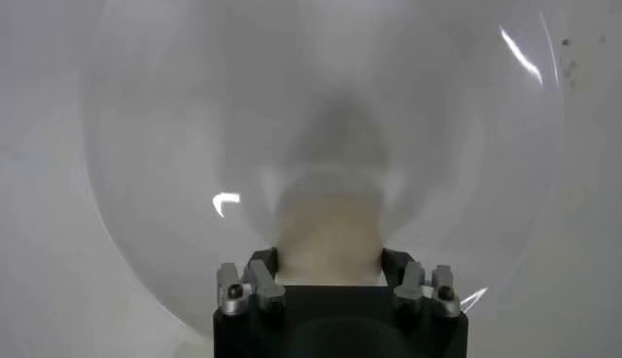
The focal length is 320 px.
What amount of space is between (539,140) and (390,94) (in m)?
0.115

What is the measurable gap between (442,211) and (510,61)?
4.60 inches

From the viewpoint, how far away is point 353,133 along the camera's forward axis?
0.228m

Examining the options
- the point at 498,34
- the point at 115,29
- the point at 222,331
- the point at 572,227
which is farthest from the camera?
the point at 572,227

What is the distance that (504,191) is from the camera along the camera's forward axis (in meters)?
0.242

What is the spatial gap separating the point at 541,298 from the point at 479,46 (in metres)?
0.219

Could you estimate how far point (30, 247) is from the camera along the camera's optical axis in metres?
0.229

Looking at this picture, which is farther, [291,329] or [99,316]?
[99,316]

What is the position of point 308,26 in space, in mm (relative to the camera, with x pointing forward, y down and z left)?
(217, -105, 4)

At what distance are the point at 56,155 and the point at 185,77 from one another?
0.352 ft

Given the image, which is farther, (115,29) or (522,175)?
(522,175)

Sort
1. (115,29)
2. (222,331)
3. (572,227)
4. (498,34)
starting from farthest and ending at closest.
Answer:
1. (572,227)
2. (498,34)
3. (115,29)
4. (222,331)

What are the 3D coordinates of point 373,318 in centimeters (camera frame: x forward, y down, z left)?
(14.4, 6.3, -2.7)

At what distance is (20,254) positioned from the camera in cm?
22.9

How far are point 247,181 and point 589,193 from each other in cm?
27.8

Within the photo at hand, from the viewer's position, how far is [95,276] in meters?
0.237

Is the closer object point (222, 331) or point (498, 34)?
point (222, 331)

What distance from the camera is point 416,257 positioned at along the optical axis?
24.9cm

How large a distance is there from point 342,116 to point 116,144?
0.153 metres

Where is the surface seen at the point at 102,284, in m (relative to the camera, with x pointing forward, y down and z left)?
(0.238, 0.078, 0.160)

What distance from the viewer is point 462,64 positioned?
0.227 metres

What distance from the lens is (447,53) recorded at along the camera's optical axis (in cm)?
22.6

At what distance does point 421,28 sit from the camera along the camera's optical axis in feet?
0.729
